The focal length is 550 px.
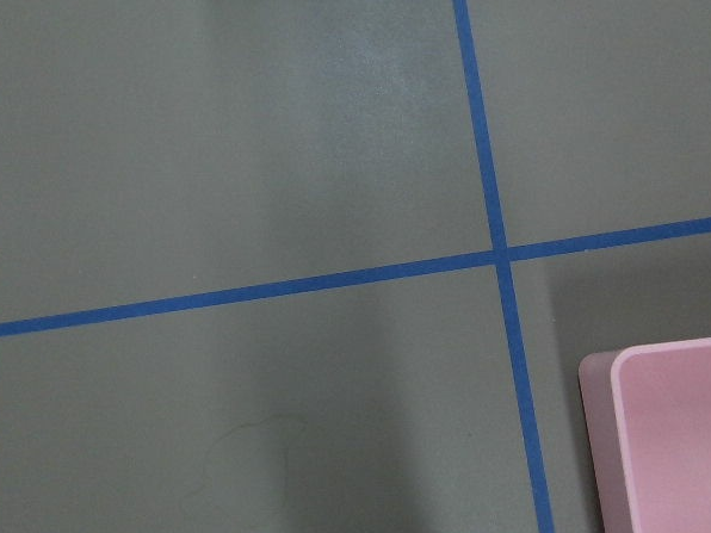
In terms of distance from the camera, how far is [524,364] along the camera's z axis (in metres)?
0.37

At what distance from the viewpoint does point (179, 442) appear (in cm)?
39.9

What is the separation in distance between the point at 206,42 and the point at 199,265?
0.573 feet

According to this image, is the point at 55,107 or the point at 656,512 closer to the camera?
the point at 656,512

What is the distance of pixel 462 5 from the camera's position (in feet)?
1.33

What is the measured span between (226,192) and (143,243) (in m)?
0.07

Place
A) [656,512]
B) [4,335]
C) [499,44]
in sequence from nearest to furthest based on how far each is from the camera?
[656,512], [499,44], [4,335]

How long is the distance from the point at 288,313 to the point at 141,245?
125mm

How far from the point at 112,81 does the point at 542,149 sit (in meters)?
0.33

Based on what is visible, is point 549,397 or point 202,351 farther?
point 202,351

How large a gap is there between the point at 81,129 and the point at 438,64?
0.28 meters

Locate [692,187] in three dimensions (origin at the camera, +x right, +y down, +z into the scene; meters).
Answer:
(0.228, -0.053, 0.369)

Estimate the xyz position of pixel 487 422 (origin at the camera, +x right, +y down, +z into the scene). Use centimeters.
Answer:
(8.9, 10.6, 37.1)

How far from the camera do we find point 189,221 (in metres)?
0.42

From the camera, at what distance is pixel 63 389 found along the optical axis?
0.42m

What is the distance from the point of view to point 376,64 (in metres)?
0.41

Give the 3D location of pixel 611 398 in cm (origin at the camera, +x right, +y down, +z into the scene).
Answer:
(12.8, 6.6, 27.4)

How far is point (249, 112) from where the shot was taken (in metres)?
0.42

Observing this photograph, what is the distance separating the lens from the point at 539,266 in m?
0.38

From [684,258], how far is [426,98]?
20.8 centimetres

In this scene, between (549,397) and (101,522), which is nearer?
(549,397)

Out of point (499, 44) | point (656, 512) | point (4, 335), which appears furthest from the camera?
point (4, 335)

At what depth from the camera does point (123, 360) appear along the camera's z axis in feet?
1.35
